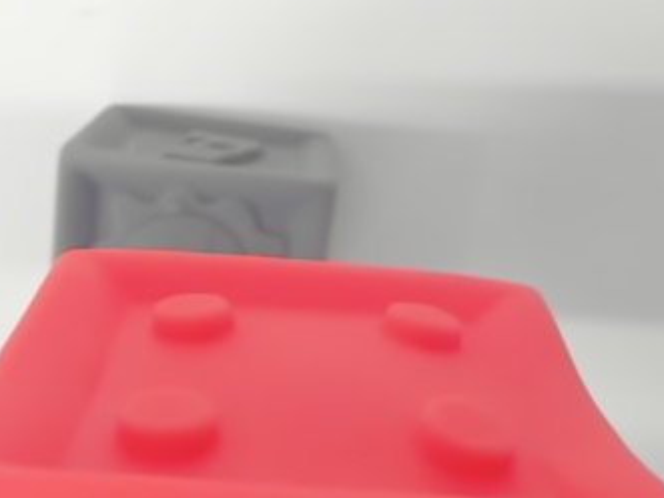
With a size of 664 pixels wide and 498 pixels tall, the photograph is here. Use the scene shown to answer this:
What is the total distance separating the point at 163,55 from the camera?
241 mm

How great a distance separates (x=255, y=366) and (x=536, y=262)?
0.175 meters

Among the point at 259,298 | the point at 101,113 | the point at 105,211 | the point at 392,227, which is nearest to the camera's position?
the point at 259,298

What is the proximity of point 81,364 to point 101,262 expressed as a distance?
21mm

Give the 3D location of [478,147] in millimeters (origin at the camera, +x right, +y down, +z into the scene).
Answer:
(36, -25, 248)

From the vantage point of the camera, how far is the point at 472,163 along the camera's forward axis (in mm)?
249

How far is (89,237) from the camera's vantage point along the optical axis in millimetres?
200

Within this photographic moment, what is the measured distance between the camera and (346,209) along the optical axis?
25.2 cm

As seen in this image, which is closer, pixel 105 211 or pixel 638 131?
pixel 105 211

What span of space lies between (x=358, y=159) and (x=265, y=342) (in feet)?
0.510

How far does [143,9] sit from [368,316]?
154 millimetres

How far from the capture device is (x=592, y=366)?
0.868ft

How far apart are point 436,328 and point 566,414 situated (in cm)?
1.6

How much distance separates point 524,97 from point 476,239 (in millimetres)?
37

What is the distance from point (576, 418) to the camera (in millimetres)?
90

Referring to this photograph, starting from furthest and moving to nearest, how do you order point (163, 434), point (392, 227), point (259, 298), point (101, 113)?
point (392, 227) → point (101, 113) → point (259, 298) → point (163, 434)

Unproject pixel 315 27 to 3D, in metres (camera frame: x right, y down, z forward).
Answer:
(-0.004, -0.052, 0.240)

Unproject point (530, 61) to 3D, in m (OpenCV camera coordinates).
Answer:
(0.047, -0.044, 0.243)

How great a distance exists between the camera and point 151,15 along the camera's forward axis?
0.781ft

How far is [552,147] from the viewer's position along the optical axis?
249mm

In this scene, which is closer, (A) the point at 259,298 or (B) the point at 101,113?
(A) the point at 259,298

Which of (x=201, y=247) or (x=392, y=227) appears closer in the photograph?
(x=201, y=247)

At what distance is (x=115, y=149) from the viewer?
207 millimetres
